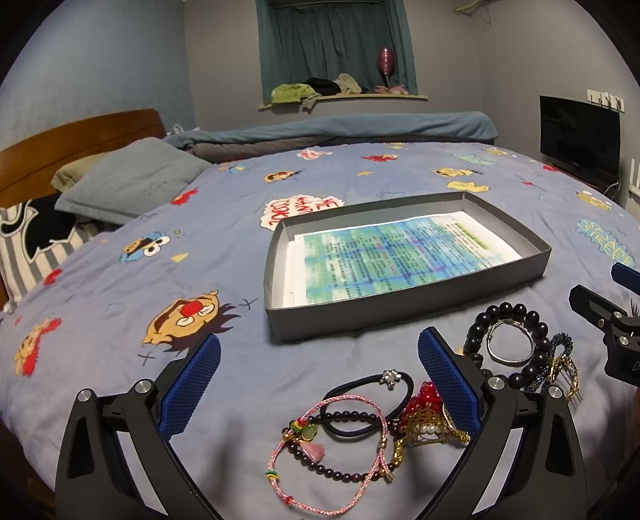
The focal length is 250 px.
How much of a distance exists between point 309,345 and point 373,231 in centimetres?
20.0

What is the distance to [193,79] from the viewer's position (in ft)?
5.422

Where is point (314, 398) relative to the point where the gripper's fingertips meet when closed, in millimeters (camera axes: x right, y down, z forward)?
(-4, 54, 16)

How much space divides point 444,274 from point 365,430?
176mm

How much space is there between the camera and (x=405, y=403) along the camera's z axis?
133mm

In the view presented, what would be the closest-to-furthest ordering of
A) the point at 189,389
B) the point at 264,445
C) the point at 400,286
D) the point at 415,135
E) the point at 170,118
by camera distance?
the point at 189,389, the point at 264,445, the point at 400,286, the point at 415,135, the point at 170,118

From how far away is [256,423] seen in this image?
0.436 feet

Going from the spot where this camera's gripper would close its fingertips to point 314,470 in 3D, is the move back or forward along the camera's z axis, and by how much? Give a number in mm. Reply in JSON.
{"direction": "back", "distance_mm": 22}

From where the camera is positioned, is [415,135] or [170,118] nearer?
[415,135]

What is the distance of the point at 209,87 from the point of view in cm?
173.1

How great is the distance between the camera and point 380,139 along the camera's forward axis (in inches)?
42.28

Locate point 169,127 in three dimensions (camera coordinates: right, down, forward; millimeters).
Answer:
(-1189, -1087, 1457)

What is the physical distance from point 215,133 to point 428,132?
1.107 meters

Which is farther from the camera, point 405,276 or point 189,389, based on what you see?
point 405,276

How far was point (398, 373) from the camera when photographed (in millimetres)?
150

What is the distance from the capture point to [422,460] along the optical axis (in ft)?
0.341

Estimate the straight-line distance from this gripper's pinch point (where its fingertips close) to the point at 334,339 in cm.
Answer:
6.3

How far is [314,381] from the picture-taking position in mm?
158

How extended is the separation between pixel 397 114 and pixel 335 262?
3.893 ft

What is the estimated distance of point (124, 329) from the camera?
0.687 feet

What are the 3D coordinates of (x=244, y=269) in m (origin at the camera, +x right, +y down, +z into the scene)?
(-0.094, 0.006, 0.300)

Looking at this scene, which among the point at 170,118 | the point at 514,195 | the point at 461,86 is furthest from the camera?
the point at 461,86

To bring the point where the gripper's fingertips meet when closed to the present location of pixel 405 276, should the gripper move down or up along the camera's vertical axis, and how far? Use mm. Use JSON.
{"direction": "up", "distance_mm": 23}

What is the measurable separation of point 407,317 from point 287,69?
2813 millimetres

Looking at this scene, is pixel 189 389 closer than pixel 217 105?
Yes

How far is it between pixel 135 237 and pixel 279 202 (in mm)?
340

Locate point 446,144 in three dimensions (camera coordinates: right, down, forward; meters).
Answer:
(0.597, -0.569, 0.955)
